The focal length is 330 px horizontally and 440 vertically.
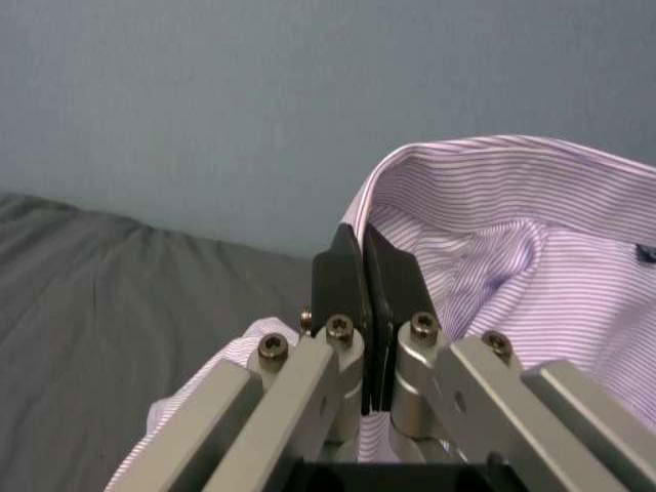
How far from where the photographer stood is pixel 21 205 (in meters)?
0.534

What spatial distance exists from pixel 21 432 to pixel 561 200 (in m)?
0.460

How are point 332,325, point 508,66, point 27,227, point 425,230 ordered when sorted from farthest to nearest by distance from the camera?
point 27,227 → point 508,66 → point 425,230 → point 332,325

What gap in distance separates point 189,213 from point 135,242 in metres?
0.084

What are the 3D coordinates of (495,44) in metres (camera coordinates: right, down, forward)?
(0.199, -0.178, 0.387)

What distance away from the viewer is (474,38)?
1.269 feet

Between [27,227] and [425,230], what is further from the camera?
[27,227]

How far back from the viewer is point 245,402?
0.073 metres

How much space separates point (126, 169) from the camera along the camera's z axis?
1.699 feet

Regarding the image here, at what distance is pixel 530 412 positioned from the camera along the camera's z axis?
0.061 meters

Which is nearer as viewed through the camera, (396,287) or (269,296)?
(396,287)

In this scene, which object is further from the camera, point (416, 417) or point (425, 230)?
point (425, 230)

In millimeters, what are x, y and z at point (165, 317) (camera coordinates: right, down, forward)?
(-202, 66, 419)

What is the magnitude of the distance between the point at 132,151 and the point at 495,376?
55.9cm

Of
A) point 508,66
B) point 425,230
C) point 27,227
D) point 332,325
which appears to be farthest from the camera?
point 27,227

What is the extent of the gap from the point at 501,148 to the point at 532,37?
311 mm

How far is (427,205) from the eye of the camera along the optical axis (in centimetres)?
15.9

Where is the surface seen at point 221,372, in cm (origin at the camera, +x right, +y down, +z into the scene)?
(-2.3, 2.1, 7.5)

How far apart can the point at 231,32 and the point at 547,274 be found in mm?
397

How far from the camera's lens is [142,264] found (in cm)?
47.6

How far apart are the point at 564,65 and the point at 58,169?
728 mm

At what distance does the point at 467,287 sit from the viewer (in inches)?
6.84

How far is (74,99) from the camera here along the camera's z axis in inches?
18.78
